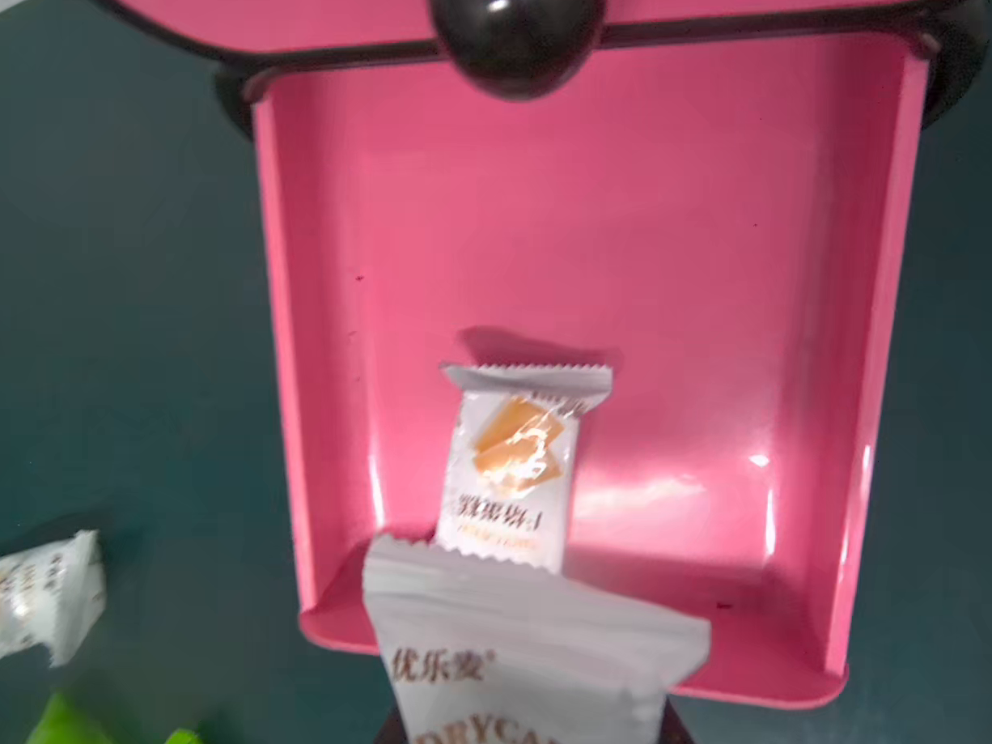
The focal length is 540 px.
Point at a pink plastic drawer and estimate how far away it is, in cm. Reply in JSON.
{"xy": [661, 223], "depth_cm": 16.6}
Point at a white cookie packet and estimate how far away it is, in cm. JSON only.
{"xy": [505, 517], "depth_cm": 17.6}
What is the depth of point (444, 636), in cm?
8.1
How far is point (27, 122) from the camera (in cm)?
30.9
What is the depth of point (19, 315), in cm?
29.4
